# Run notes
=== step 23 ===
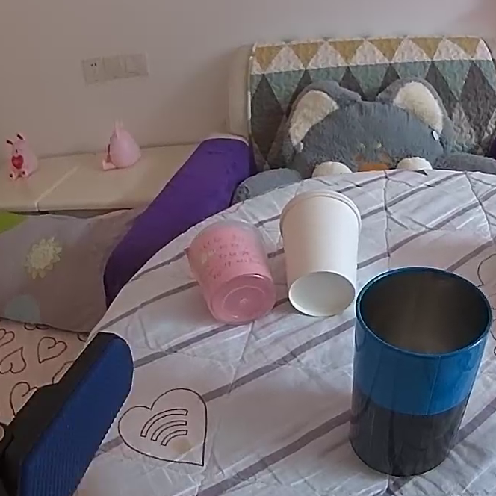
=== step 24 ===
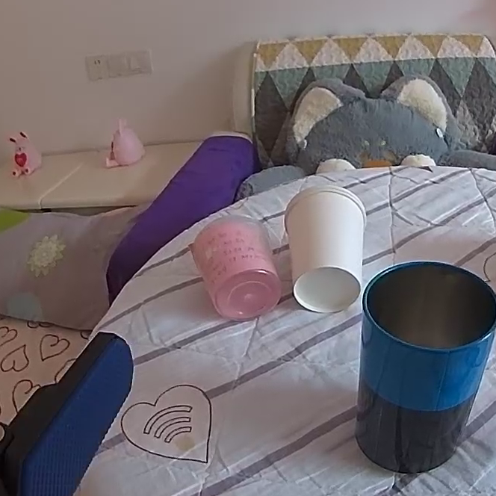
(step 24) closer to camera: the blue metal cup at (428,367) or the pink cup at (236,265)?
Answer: blue metal cup
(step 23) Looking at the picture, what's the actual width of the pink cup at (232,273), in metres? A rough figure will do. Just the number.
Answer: 0.06
